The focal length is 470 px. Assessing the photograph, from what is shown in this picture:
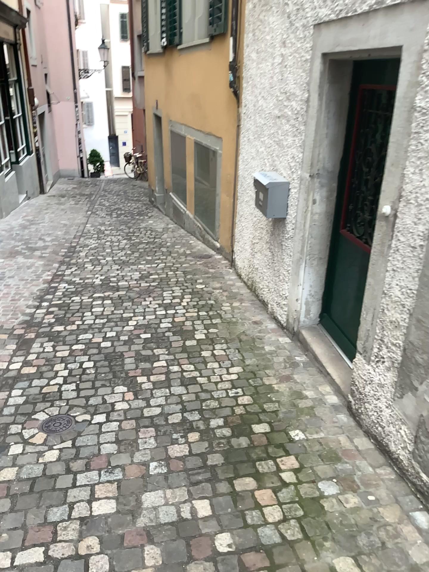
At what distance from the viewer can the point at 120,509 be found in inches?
80.0

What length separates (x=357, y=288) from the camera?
3014mm

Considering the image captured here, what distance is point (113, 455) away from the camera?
7.81 feet

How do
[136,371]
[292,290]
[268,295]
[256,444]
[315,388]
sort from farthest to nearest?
[268,295] → [292,290] → [136,371] → [315,388] → [256,444]

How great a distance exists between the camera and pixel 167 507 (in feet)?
6.69

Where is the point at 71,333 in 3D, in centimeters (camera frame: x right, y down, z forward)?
(-116, 43, 388)

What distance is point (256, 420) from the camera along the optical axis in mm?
2668

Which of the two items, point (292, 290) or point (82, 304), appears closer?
point (292, 290)

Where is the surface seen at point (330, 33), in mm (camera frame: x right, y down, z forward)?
(672, -1414, 2725)

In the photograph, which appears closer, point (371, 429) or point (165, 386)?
point (371, 429)

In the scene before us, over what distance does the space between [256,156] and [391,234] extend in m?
2.52

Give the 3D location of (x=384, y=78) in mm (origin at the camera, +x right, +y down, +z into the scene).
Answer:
(945, -1116, 2627)

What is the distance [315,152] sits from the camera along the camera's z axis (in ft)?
10.5

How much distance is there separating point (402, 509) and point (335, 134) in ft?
7.15

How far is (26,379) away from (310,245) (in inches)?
85.0

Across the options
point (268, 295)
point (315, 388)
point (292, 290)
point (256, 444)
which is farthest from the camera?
point (268, 295)

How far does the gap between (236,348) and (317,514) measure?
1.68m

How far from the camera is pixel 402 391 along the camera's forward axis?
2197 millimetres

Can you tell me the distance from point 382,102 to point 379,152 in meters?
0.27

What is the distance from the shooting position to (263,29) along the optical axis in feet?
13.3

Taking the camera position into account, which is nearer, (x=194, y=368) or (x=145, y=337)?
(x=194, y=368)

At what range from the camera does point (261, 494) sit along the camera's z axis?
2105 mm

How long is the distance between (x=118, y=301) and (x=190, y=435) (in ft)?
7.34
